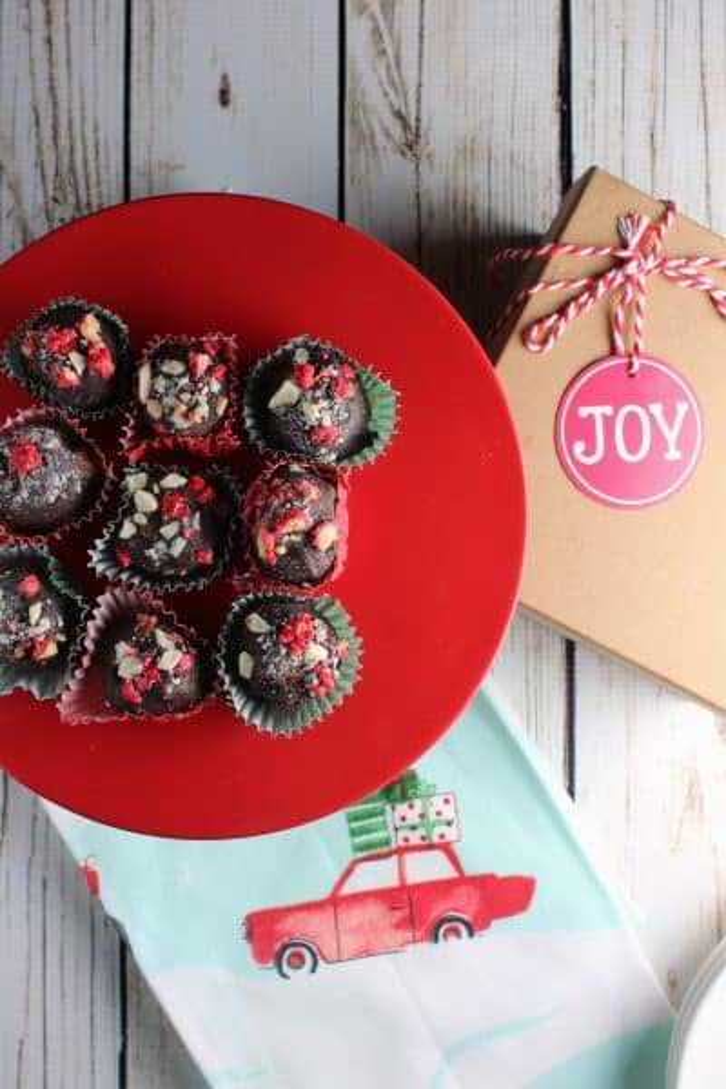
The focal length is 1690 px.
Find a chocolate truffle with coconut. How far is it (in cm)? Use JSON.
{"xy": [171, 521], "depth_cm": 49.7}
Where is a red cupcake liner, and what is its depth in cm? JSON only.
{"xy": [91, 670], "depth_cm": 51.7}
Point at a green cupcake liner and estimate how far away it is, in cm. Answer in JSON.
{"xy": [369, 387], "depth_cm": 51.1}
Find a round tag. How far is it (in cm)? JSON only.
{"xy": [628, 432], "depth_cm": 55.4}
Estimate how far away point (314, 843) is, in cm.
61.3
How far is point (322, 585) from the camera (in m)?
0.516
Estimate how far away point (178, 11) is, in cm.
63.9
